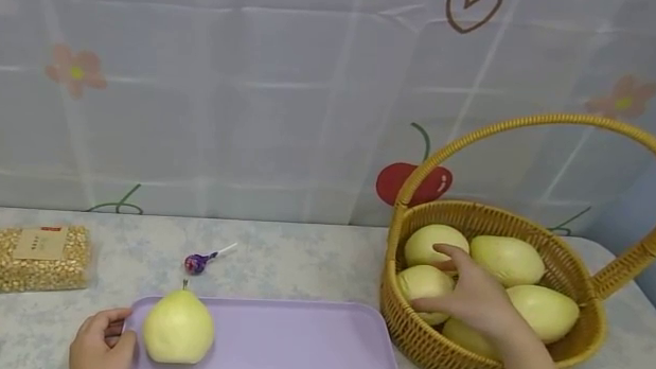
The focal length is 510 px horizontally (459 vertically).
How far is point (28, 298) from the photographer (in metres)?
0.540

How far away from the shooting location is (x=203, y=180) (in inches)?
27.08

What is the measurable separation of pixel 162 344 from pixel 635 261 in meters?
0.486

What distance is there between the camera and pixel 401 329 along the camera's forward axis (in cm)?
56.5

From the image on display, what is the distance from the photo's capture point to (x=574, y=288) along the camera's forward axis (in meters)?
0.632

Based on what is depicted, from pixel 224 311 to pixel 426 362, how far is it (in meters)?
0.233

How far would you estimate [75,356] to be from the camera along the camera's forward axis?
1.465ft

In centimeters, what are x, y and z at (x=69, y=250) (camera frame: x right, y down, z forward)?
(-31.4, 8.7, 56.6)

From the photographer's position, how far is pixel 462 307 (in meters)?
0.506

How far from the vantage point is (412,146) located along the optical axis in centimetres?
67.5

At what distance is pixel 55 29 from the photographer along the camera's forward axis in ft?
1.678

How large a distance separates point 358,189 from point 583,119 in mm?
286

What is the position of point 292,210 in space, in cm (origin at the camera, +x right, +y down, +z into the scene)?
(-5.3, 4.2, 74.0)

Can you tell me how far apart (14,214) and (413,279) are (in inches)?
21.47

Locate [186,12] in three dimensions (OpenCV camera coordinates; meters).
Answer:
(-0.147, -0.195, 0.527)

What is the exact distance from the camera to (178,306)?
1.610 ft

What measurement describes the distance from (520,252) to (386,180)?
186 millimetres
